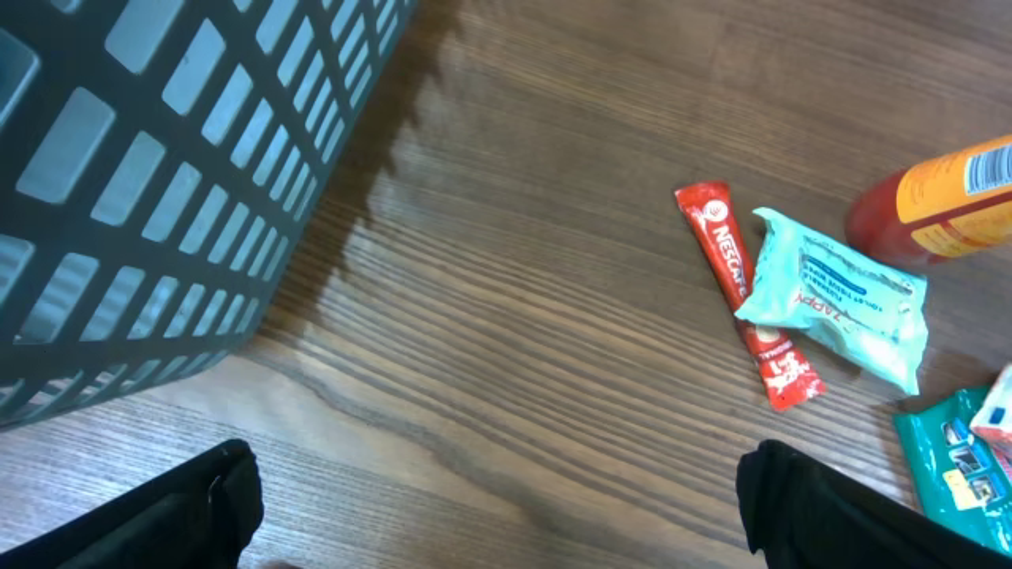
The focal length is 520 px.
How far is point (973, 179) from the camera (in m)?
0.260
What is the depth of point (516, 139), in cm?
34.3
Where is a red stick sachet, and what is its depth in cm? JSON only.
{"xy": [792, 380], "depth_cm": 31.7}
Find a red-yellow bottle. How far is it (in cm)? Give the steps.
Location: (933, 215)
Edges: (921, 163), (951, 258)
Size in pixels = √((951 - 921)² + (258 - 163)²) = 100 px
Physical size ≈ 5.8 cm
Distance = focal length × physical size / size in pixels = 520 × 5.8 / 100 = 30.2 cm
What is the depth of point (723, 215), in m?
0.328
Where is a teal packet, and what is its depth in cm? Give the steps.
Location: (827, 293)
Edges: (758, 265), (925, 340)
Size in pixels = √((925 - 758)² + (340 - 265)²) = 183 px
Physical size ≈ 11.1 cm
Distance = focal length × physical size / size in pixels = 520 × 11.1 / 183 = 31.5 cm
